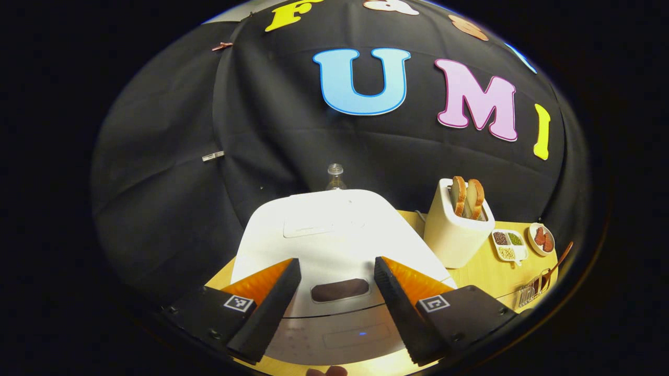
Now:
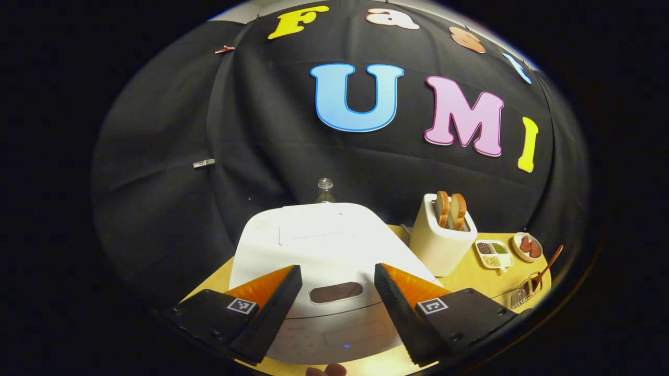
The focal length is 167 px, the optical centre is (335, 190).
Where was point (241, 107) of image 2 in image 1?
[246, 98]
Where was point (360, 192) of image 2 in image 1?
[374, 178]
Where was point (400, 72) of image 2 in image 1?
[407, 55]
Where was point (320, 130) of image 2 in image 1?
[329, 115]
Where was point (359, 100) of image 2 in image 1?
[366, 83]
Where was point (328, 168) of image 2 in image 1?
[340, 154]
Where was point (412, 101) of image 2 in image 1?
[421, 84]
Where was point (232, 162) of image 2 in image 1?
[242, 153]
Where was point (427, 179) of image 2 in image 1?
[442, 163]
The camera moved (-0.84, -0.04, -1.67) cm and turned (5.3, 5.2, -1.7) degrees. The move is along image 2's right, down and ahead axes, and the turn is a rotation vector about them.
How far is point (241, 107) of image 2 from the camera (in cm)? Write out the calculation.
In image 1: (246, 98)
Lens distortion: too large to triangulate
Depth ≈ 54.9 cm
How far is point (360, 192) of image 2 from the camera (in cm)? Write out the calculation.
In image 1: (374, 178)
Lens distortion: small
Corrected for the turn = (374, 178) rotated by (-5.3, -5.2, 1.7) degrees = (358, 194)
Disparity in x = 358 - 360 = -2 px, too small to triangulate
Depth ≈ 59.1 cm
